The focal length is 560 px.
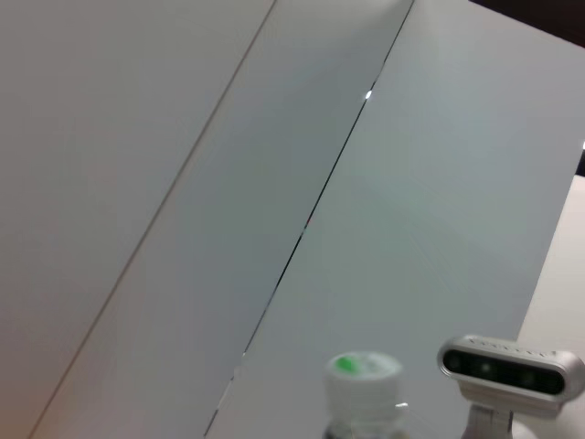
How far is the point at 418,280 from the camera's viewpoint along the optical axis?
0.949m

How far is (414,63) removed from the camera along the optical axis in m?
1.061

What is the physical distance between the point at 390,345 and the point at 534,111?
1.667ft

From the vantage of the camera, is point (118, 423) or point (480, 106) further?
point (480, 106)

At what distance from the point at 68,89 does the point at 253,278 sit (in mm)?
477

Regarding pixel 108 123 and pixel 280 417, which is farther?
pixel 280 417

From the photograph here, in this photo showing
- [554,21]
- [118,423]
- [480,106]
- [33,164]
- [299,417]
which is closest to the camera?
[33,164]

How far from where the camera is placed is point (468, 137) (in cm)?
101.9

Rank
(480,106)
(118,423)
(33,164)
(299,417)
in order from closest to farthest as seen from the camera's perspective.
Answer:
(33,164)
(118,423)
(299,417)
(480,106)

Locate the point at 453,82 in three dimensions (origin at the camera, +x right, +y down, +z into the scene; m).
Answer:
(0.313, -0.261, 1.050)

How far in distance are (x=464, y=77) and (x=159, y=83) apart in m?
0.719

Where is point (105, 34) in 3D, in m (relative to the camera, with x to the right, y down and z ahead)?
(-0.141, -0.147, 0.439)

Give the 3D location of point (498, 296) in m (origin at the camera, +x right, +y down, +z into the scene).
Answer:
(0.356, 0.126, 0.941)

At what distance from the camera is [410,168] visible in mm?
1004

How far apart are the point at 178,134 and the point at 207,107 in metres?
0.050

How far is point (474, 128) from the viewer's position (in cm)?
102.4

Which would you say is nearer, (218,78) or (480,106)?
(218,78)

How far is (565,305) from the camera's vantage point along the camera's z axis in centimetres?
278.0

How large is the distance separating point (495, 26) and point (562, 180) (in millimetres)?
328

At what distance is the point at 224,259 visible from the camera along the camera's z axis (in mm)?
742

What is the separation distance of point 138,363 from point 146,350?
1.6 cm

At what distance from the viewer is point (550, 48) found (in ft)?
3.503

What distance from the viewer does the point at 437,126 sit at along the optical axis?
1026 mm
